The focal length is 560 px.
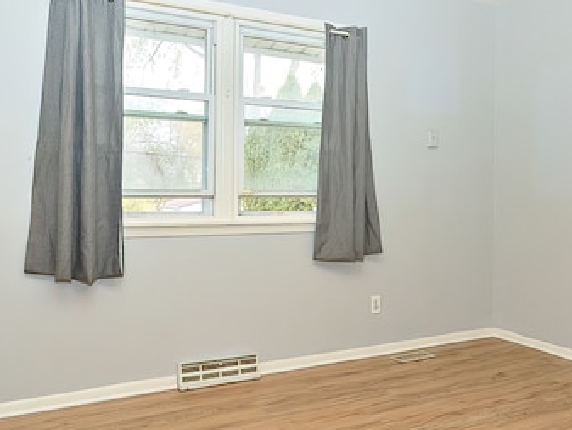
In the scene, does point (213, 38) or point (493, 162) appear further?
point (493, 162)

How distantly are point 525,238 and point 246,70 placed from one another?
7.68ft

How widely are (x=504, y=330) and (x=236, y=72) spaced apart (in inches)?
109

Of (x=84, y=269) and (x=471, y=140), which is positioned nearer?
(x=84, y=269)

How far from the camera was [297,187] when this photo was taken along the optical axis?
3.64 metres

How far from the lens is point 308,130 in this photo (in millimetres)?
3666

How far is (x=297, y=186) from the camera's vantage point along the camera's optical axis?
3.64 metres

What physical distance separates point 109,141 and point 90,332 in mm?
1002

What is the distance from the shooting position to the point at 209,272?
3.32 metres

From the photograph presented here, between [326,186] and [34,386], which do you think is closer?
[34,386]

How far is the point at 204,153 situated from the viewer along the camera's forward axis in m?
3.38

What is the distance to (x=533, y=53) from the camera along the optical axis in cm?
392

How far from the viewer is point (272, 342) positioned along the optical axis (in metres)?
3.50

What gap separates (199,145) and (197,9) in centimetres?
77

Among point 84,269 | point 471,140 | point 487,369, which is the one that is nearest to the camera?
point 84,269

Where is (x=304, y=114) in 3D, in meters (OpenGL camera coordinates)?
(0.13, 0.66, -3.64)

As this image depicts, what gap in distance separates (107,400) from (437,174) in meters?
2.59

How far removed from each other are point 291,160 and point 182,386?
59.1 inches

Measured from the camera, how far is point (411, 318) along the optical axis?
396 cm

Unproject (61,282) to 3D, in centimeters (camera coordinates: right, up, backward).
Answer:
(-113, -34, -293)

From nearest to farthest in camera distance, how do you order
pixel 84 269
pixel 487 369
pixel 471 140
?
pixel 84 269
pixel 487 369
pixel 471 140

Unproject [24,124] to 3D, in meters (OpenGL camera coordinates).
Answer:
(-1.29, 0.45, -2.86)

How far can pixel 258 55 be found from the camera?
350cm
